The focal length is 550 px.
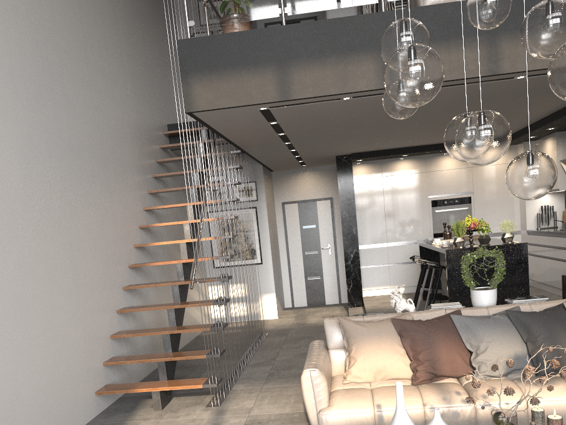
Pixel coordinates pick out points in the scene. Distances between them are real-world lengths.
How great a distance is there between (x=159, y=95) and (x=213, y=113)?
3.41m

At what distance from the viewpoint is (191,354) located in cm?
520

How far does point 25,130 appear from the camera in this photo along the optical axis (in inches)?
180

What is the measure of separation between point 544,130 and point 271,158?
12.8 ft

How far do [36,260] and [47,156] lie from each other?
0.96 m

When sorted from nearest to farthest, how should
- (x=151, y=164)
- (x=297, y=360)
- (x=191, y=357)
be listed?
1. (x=191, y=357)
2. (x=297, y=360)
3. (x=151, y=164)

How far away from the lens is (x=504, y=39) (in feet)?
15.2

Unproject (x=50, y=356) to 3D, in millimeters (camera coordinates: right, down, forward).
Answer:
(-1898, 1165, 4363)

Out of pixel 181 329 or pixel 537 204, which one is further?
pixel 537 204

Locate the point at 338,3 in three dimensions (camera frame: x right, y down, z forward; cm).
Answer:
(47, -172, 488)

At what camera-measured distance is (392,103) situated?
277cm

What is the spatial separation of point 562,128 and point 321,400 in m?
5.94

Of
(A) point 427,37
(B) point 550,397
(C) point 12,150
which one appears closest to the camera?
(A) point 427,37

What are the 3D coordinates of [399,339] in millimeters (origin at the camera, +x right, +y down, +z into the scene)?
(880, 947, 4012)

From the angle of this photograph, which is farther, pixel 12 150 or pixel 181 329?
pixel 181 329

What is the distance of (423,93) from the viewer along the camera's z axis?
2203mm

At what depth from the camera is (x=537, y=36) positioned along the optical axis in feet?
7.98

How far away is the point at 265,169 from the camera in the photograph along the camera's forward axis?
9859 mm

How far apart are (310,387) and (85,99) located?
3834mm

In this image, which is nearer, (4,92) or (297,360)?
(4,92)

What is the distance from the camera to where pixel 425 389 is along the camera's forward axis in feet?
11.8

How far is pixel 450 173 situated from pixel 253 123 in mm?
4753

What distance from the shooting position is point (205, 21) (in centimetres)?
500
